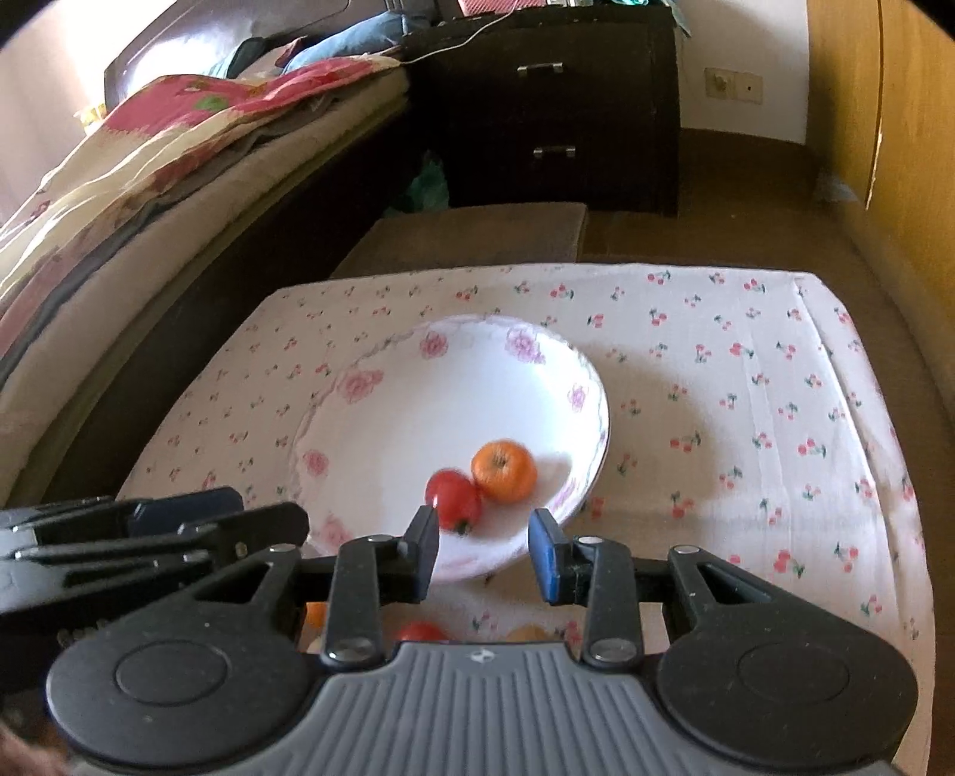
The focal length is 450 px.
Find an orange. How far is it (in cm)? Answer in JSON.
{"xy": [502, 467], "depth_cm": 22.3}
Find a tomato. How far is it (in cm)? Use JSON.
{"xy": [452, 494], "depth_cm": 21.5}
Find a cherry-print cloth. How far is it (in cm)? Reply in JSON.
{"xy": [754, 446], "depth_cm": 22.5}
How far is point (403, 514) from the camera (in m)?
0.24
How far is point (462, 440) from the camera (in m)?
0.27
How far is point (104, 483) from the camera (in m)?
0.31
